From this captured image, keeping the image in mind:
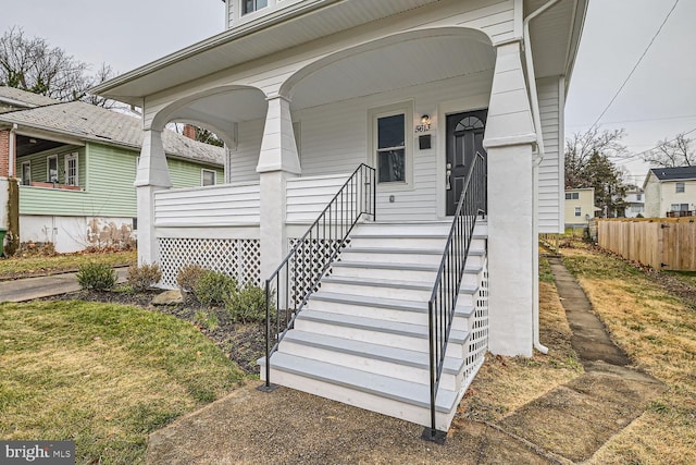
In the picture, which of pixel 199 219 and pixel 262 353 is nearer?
pixel 262 353

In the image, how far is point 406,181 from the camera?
648 centimetres

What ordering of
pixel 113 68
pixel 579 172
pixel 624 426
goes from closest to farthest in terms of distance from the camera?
1. pixel 624 426
2. pixel 113 68
3. pixel 579 172

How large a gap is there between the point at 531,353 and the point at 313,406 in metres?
2.45

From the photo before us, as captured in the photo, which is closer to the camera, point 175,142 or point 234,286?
point 234,286

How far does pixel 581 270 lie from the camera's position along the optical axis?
10.1m

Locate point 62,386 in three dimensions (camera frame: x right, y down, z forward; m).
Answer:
(-2.53, 1.36, 3.09)

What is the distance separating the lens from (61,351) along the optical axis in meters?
3.88

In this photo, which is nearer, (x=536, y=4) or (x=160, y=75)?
(x=536, y=4)

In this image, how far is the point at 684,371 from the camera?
3436mm

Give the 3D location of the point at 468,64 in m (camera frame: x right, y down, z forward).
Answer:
(1.93, -2.69, 5.61)

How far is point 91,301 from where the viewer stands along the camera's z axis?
6020mm

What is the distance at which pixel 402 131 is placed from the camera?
6.55 m

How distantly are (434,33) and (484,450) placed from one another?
4.41 m

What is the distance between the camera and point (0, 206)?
432 inches

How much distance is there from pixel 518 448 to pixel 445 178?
455 centimetres

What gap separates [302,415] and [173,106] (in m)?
6.25

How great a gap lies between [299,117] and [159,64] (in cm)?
276

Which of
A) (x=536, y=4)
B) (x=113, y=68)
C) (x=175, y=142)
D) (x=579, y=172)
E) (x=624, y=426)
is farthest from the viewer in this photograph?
(x=579, y=172)

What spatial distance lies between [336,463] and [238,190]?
4922mm

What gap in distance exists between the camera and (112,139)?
537 inches

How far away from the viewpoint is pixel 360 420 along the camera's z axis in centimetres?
260

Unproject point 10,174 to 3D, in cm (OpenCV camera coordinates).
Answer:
(-1105, -189, 1141)
